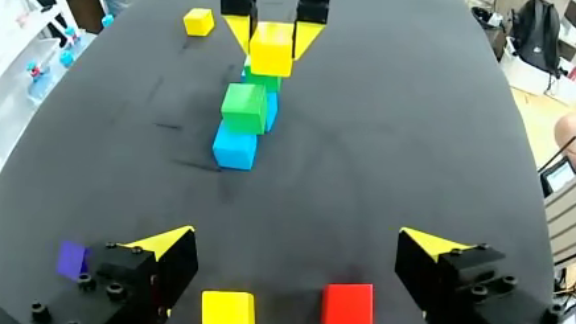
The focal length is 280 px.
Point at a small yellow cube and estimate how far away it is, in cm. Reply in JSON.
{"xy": [272, 39], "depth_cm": 19.3}
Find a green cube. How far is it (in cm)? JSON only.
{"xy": [246, 105], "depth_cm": 20.7}
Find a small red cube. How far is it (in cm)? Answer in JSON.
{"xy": [349, 303], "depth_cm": 14.7}
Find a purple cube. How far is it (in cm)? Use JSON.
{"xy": [73, 253], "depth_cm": 15.3}
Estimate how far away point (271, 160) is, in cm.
24.6
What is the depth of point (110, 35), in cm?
38.9
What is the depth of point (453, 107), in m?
0.287
